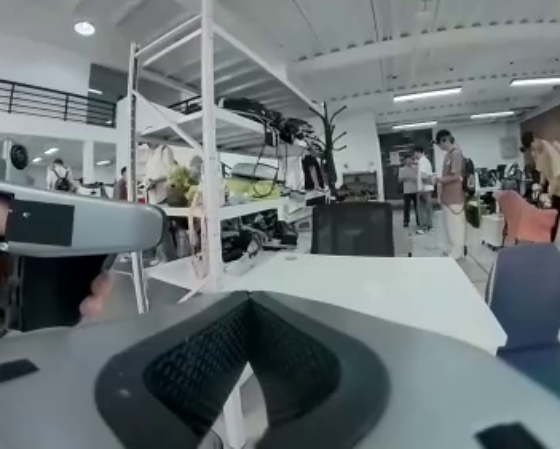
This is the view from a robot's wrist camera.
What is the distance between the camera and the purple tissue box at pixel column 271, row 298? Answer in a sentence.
This photo doesn't show any purple tissue box.

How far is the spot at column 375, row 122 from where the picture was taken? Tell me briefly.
Looks like 531 cm.

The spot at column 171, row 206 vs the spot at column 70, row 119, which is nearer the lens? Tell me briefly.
The spot at column 171, row 206, I think.

